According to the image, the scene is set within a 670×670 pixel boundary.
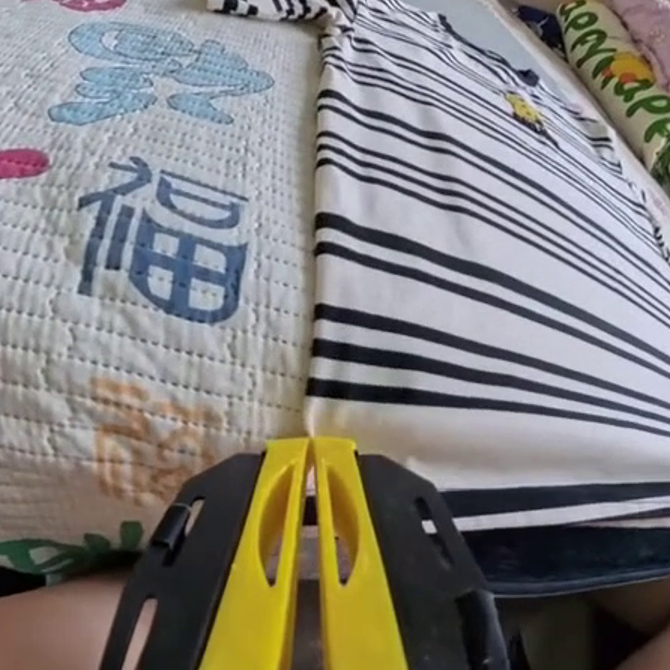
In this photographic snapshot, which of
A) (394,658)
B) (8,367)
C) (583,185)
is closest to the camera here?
(394,658)

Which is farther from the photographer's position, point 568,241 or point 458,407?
point 568,241

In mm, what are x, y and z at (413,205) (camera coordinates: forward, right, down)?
(318, 60, -100)

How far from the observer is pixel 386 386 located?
22.4 centimetres

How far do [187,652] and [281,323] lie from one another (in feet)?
0.567

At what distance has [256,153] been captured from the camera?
0.932ft

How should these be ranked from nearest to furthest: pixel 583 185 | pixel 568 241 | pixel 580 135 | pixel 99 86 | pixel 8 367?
pixel 8 367 → pixel 99 86 → pixel 568 241 → pixel 583 185 → pixel 580 135

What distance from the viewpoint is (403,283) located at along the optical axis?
26.7 cm

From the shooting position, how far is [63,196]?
7.72 inches

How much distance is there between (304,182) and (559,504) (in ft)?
0.932

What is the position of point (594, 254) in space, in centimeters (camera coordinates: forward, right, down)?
(44.5, 29.8, -10.6)

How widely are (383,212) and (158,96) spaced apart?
0.187 m

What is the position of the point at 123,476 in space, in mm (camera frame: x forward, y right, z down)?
(178, -102, 64)

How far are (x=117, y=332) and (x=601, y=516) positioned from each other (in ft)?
1.166

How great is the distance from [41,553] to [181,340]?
0.176 metres

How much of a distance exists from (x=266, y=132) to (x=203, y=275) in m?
0.157

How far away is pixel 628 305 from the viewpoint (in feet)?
1.438

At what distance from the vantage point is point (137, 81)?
280 mm

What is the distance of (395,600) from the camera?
0.066m

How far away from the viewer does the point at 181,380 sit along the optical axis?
18.9 centimetres

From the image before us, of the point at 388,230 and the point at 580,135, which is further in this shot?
the point at 580,135

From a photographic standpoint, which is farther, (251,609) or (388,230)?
(388,230)

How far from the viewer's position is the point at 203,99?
11.70 inches
